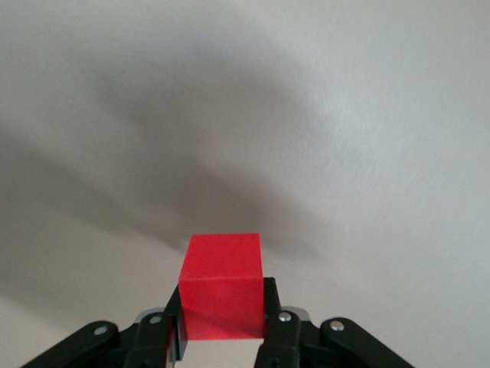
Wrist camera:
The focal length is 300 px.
check: width of the red cube near (222, 285) < 60mm?
(1) Yes
(2) No
Answer: 1
